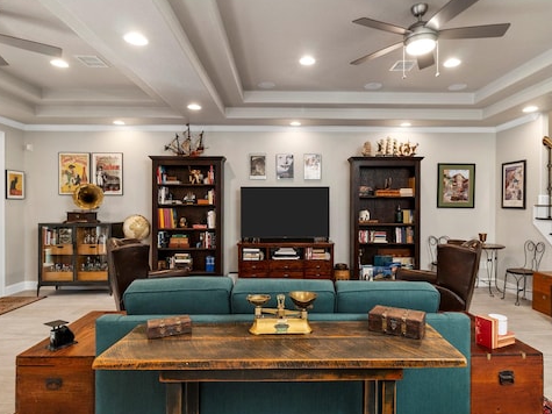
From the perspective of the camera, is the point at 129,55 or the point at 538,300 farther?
the point at 538,300

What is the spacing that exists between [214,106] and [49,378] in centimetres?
359

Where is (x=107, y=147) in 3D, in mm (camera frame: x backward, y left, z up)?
(-5917, 2645, 939)

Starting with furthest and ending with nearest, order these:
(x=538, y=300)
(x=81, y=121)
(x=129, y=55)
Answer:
1. (x=81, y=121)
2. (x=538, y=300)
3. (x=129, y=55)

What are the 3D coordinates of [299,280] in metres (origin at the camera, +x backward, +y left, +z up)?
(-1.99, -0.13, -0.40)

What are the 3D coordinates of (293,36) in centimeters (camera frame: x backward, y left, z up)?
(-342, -16, 155)

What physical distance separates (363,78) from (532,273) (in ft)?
10.6

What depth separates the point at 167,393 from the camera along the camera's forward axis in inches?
58.2

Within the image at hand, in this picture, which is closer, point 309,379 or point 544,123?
point 309,379

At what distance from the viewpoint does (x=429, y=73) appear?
4.35 metres

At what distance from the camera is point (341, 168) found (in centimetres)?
589

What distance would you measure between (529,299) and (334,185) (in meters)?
3.16

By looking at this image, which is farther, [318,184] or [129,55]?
[318,184]

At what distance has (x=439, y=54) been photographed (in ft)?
12.4

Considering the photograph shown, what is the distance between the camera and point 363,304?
191 centimetres

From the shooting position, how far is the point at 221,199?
18.3ft

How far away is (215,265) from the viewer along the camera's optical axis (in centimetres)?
546

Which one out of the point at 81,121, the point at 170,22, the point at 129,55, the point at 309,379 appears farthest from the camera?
the point at 81,121

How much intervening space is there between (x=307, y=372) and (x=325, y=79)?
3882 mm

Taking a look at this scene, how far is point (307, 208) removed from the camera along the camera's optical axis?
18.5 ft

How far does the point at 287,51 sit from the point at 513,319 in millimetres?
3834

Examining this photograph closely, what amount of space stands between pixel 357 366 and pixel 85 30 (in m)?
2.94

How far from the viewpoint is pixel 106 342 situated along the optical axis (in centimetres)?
182
